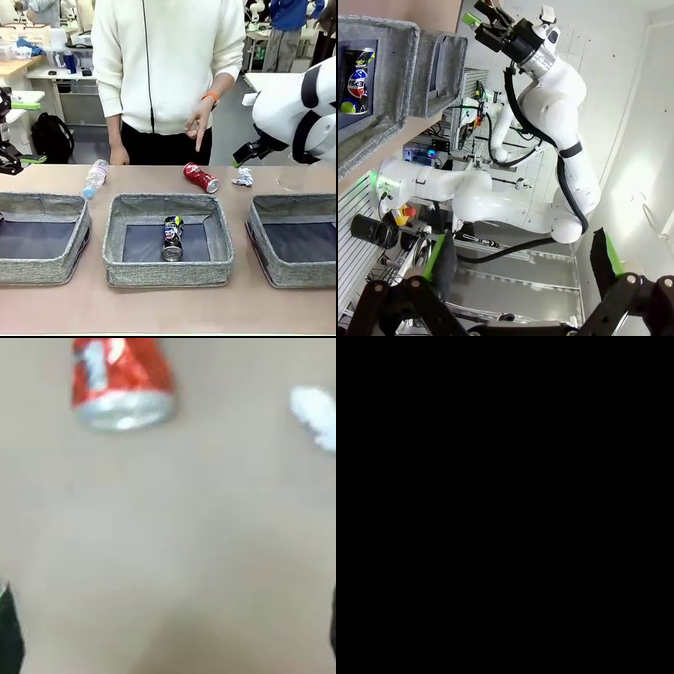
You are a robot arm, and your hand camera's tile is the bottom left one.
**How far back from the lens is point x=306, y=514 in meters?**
0.299

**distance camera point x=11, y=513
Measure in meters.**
0.307

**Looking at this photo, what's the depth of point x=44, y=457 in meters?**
0.308

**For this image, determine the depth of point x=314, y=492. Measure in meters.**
0.299

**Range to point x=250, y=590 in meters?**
0.298

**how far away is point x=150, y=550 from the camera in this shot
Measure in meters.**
0.302

